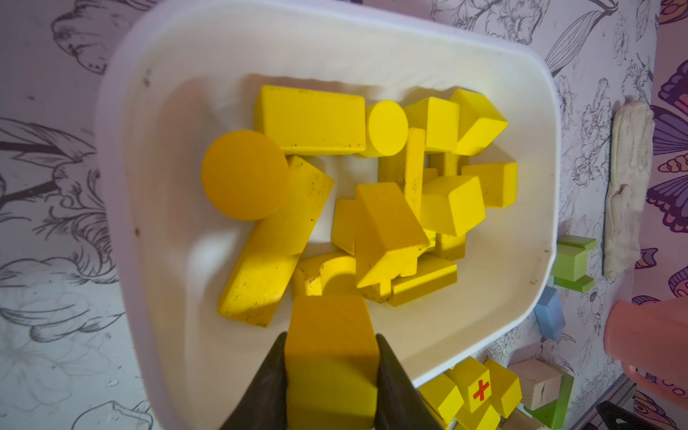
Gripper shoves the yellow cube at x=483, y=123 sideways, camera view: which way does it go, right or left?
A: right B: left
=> A
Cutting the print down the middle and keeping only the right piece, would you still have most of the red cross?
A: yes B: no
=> A
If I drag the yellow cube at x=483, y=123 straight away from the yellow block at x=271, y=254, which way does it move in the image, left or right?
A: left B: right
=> B
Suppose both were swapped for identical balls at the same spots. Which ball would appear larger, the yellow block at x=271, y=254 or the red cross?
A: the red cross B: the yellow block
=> B
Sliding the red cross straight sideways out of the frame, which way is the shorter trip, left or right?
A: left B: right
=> B
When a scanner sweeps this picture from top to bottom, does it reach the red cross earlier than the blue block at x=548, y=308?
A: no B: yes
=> A
